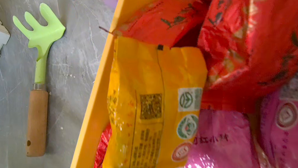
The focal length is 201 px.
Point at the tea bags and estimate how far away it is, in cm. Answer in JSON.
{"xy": [154, 118], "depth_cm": 10.3}
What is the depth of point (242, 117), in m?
0.130
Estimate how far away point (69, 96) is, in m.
0.256
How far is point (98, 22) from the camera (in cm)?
24.4
